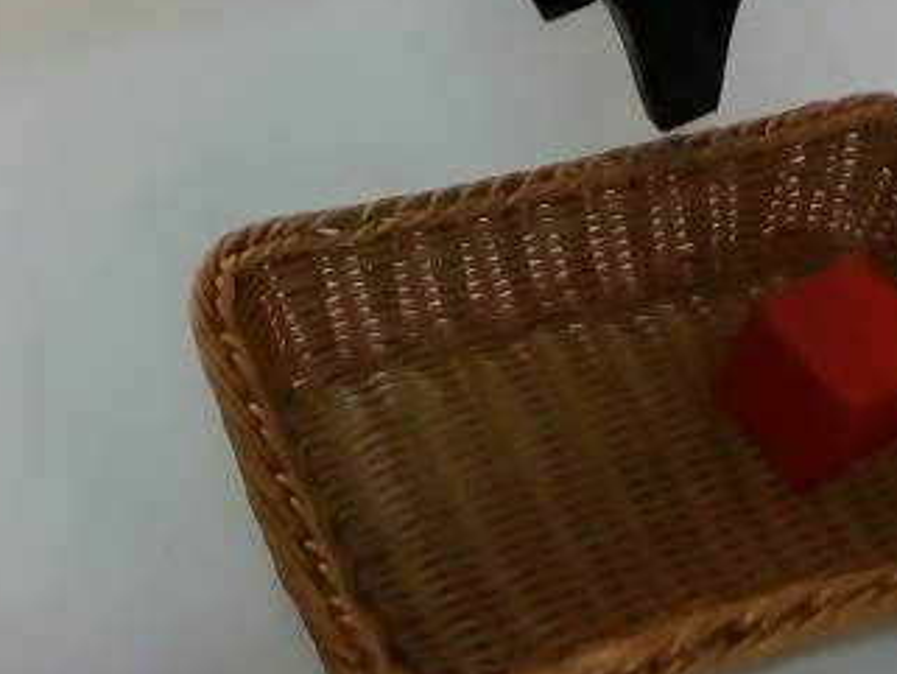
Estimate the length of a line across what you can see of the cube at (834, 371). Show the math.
Real size ≈ 6.4 cm
Opposite edges: (769, 297), (892, 438)
Size in pixels = √((892 - 769)² + (438 - 297)²) = 187 px
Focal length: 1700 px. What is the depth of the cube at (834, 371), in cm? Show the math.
Distance = focal length · real size / size in pixels = 1700 · 6.4 / 187 = 58.2 cm
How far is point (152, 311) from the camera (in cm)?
61.7
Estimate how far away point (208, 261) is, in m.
0.546
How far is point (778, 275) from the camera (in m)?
0.641
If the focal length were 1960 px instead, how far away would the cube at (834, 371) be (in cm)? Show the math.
Distance = focal length · real size / size in pixels = 1960 · 6.4 / 187 = 67.1 cm
